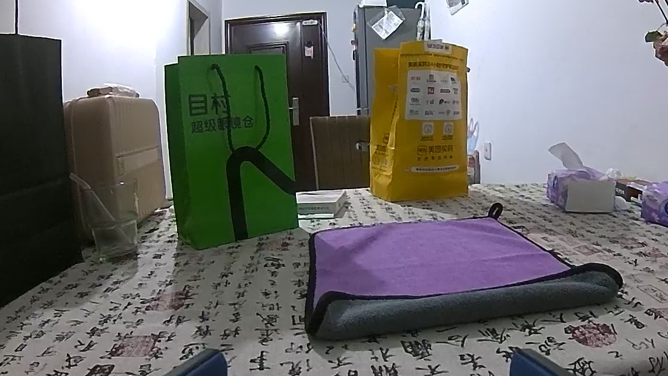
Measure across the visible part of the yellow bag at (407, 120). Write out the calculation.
Actual span ~ 19.6 cm
Endpoints: (370, 121), (466, 120)
Span in pixels = sqrt((466 - 370)**2 + (121 - 120)**2) = 96 px
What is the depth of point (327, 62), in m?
4.739
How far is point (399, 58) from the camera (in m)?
0.807
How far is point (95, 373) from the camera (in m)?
0.281
